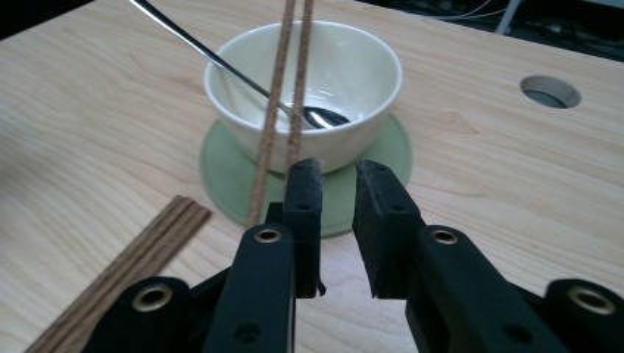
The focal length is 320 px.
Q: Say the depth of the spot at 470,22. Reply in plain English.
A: 168.3 cm or so.
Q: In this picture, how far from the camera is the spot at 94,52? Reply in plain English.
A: Its depth is about 35.1 cm.
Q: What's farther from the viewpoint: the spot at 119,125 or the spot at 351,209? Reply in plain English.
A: The spot at 119,125, it's more distant.
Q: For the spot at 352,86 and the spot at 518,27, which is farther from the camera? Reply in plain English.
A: The spot at 518,27 is the more distant one.
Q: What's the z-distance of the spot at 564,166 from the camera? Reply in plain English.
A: 23.7 cm.
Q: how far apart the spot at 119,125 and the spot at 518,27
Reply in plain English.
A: They're about 197.2 cm apart.
